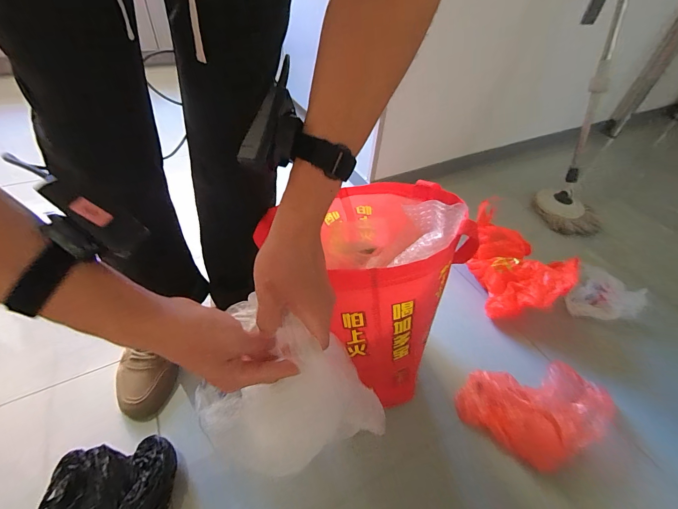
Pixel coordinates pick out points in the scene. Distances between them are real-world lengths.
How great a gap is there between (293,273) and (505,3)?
1.16 metres

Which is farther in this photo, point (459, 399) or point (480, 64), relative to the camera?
point (480, 64)

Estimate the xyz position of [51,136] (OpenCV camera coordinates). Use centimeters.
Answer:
(-30.7, -12.5, 34.4)

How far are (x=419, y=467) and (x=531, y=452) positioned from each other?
216mm

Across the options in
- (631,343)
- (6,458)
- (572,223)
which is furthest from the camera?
(572,223)

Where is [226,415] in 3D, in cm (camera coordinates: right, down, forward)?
(-12.6, 17.9, 36.0)

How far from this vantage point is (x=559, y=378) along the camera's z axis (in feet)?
2.40

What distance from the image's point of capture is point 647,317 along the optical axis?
0.96m

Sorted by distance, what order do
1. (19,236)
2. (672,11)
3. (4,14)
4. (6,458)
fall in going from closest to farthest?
1. (19,236)
2. (4,14)
3. (6,458)
4. (672,11)

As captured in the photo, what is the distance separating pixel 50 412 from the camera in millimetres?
655

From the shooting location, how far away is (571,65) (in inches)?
45.29

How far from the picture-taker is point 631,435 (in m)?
0.68

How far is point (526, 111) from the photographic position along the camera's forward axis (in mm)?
968

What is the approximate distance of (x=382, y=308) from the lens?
1.406 ft

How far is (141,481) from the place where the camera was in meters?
0.50

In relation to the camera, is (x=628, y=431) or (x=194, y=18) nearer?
(x=194, y=18)

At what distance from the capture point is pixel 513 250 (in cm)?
87.8

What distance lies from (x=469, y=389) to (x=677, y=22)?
175.4cm

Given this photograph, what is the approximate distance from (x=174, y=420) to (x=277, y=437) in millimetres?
351

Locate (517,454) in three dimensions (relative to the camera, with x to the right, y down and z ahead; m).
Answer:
(0.340, 0.382, 0.615)

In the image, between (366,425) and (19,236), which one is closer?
(19,236)

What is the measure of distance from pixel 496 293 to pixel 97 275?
31.98 inches

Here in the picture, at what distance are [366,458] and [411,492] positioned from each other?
3.76 inches
